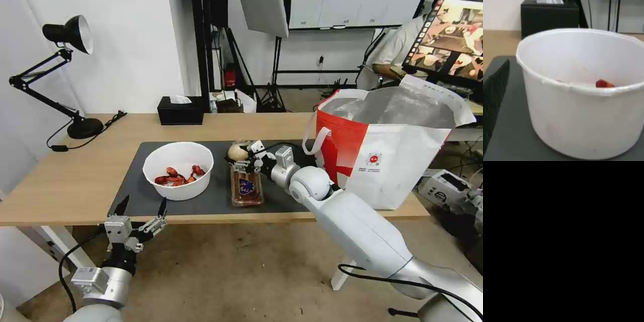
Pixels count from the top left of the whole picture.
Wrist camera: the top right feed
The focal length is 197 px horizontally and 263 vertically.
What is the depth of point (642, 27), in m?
3.097
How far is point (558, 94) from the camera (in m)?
0.237
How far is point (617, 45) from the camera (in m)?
0.394
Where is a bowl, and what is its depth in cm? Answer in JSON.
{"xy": [589, 97], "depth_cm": 22.9}
